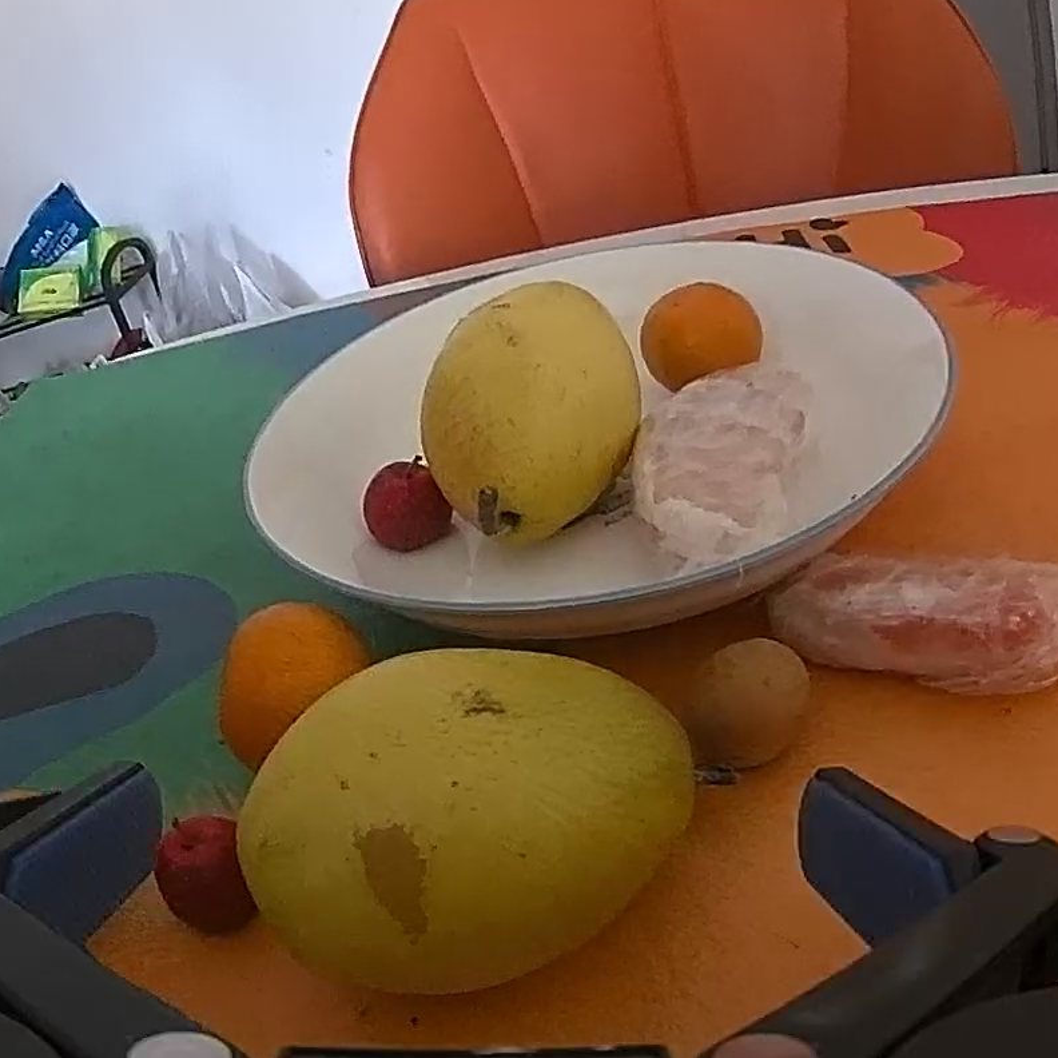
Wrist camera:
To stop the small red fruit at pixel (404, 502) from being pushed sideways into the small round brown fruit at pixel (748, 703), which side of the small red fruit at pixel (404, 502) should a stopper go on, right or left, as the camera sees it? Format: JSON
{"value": "right"}

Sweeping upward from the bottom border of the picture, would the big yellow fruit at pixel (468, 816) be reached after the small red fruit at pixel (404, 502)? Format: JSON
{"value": "no"}

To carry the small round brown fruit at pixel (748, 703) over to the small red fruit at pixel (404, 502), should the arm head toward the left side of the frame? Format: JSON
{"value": "yes"}

